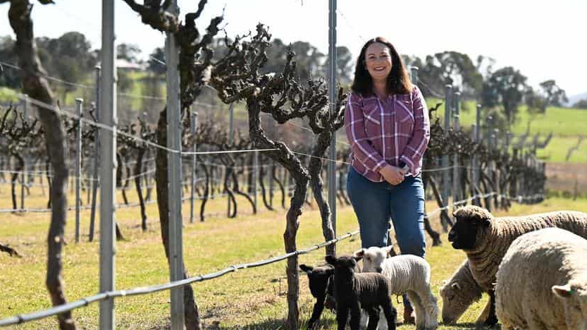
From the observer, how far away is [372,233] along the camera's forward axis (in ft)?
26.2

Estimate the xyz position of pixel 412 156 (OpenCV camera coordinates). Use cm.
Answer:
(100, -7, 777)

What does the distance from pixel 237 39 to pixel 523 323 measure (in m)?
3.25

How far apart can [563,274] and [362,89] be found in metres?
2.75

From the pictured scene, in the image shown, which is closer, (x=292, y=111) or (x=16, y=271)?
(x=292, y=111)

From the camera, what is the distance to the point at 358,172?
793 centimetres

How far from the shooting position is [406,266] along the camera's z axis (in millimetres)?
7670

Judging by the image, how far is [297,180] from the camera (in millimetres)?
8745

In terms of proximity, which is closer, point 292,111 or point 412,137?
point 412,137

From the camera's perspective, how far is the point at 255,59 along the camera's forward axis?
9.12 meters

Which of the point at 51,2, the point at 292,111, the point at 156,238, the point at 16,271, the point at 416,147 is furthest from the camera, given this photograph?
the point at 156,238

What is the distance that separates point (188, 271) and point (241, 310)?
3991 millimetres

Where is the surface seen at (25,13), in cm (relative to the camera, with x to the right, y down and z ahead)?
(-133, -75, 468)

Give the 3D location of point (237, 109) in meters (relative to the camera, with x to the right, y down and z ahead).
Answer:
(-4.56, -4.55, 76.68)

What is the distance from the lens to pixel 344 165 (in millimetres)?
46492

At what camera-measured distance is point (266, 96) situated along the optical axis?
29.0 ft

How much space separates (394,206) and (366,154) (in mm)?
573

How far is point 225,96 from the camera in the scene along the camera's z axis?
8.01m

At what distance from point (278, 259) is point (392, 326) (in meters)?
1.06

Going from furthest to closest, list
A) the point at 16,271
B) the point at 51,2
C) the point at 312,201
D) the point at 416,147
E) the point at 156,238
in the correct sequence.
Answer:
the point at 312,201
the point at 156,238
the point at 16,271
the point at 416,147
the point at 51,2

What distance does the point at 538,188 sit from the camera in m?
62.9

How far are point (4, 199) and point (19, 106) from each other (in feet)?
47.5
